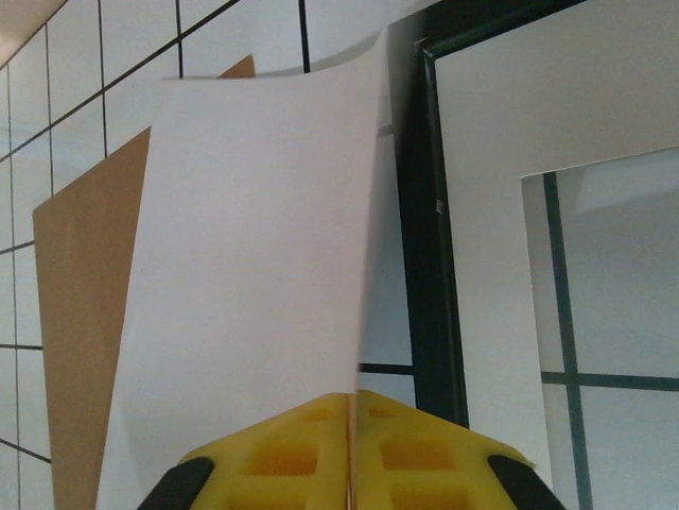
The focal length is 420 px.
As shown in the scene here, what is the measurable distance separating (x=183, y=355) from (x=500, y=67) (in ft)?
0.73

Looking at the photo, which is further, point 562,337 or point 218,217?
point 218,217

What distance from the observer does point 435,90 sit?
0.522ft

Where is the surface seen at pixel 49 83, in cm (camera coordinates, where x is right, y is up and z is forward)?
(-26.4, 16.0, 37.8)

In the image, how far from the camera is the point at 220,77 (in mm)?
239

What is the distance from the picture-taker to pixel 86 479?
1.078 feet

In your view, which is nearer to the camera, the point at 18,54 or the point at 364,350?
the point at 364,350

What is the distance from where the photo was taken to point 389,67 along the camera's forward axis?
0.17 m

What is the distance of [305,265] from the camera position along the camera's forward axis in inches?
7.89

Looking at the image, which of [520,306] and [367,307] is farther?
[367,307]

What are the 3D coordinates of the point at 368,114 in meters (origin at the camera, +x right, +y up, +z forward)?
(0.013, 0.062, 0.180)

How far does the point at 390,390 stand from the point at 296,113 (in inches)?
5.34

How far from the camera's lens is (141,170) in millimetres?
286

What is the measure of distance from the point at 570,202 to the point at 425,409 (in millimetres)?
88

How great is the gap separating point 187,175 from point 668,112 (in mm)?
230

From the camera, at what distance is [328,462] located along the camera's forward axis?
0.06m

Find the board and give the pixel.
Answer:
(74, 288)

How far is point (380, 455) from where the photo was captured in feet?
0.21
